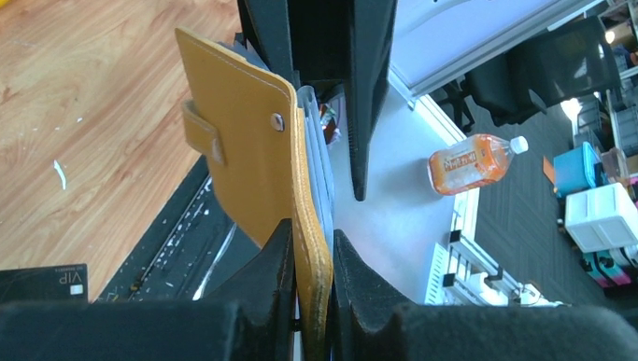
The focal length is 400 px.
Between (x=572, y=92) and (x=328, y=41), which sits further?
(x=572, y=92)

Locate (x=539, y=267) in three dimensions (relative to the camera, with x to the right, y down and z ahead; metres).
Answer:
(1.684, 0.664, 3.062)

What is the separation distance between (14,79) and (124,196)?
170 millimetres

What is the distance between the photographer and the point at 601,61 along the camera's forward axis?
2268 mm

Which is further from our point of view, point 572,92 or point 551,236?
point 551,236

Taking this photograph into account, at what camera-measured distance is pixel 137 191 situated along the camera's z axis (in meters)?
0.49

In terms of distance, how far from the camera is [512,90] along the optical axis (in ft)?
8.06

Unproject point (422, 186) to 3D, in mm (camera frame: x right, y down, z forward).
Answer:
(224, 12, 874)

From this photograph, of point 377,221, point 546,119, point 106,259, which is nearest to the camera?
point 106,259

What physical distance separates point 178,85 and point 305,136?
1.628 feet

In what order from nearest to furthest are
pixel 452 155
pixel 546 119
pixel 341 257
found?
1. pixel 341 257
2. pixel 452 155
3. pixel 546 119

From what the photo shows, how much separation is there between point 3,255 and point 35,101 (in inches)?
6.75

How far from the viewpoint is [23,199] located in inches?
16.12

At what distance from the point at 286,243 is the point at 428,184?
2.663ft

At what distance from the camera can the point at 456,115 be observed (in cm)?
263.3

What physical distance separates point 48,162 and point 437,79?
2.512ft

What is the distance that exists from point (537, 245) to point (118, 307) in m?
3.60

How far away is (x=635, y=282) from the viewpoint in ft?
11.43

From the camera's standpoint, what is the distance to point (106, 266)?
17.30 inches

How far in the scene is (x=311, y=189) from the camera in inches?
4.80

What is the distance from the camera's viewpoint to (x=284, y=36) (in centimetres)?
14.6

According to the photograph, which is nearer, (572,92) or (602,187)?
(572,92)

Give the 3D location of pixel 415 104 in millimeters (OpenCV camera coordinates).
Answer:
(228, -182, 957)
